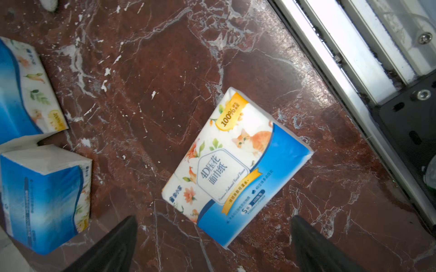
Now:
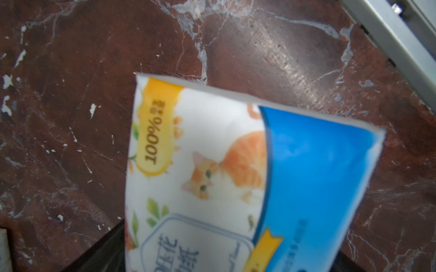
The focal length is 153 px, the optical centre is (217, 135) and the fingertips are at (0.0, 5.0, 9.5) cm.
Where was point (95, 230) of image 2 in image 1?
[143, 168]
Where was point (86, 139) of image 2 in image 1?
[147, 111]
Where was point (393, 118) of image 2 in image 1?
[329, 122]
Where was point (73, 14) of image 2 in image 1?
[151, 38]
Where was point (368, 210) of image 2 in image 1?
[310, 177]
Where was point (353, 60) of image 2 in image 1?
[309, 85]
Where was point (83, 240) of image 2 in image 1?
[135, 173]
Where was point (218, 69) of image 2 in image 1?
[229, 80]
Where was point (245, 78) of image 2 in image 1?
[244, 87]
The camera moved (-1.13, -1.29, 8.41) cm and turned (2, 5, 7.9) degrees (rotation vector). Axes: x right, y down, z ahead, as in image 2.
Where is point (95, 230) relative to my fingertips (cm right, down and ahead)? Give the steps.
Same point in image 1: (143, 168)
Lens distortion: small
With the camera's turn undone = (143, 168) rotated by (-2, -5, -7.9) degrees = (131, 187)
Disparity in y = 187 - 230 = -43 px
Pixels from centre = 187 - 135 = 52 px
Depth = (focal length × move down - pixels from centre × move ahead) / disparity = (153 × (-1.29) - 52 × 8.41) / (-43) = (-197.37 - 437.32) / (-43) = -634.69 / (-43) = 14.8 cm
Right of the camera ≈ -11.8 cm
Down from the camera ≈ 8.8 cm
From the fingertips = (right, down, depth) - fingertips = (-11.8, 8.8, 14.8) - (0.0, 5.0, 9.5) = (-11.8, 3.8, 5.3) cm
Is that point where the fingertips would close? no
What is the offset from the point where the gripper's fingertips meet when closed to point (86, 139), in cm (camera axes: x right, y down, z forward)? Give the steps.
Same point in image 1: (147, 111)
Lens distortion: small
With the camera's turn undone = (147, 111) rotated by (-2, -5, -7.9) degrees = (128, 127)
Disparity in x = 128 - 86 = 42 px
Pixels from centre = 128 - 217 = -89 px
Depth = (focal length × move right - pixels from centre × move ahead) / disparity = (153 × (-1.13) - (-89) × 8.41) / 42 = (-172.89 - (-748.49)) / 42 = 575.6 / 42 = 13.7 cm
Right of the camera = (x - centre x) × depth / focal length = (86 - 217) × 13.7 / 153 = -11.7 cm
Down from the camera = (y - centre y) × depth / focal length = (139 - 135) × 13.7 / 153 = 0.4 cm
From the fingertips = (right, down, depth) - fingertips = (-11.7, 0.4, 13.7) - (0.0, 5.0, 9.5) = (-11.7, -4.6, 4.2) cm
Is that point where the fingertips would close? no
